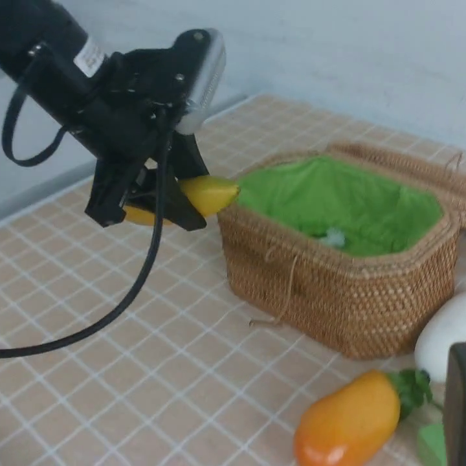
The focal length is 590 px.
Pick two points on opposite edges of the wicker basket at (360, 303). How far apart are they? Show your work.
Actual span: about 26.5 cm
Edges: (229, 283), (454, 278)
Span in pixels = sqrt((454 - 229)^2 + (283 - 278)^2) = 225 px
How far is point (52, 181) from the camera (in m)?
1.07
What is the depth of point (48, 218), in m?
0.93
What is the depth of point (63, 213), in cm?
93.1
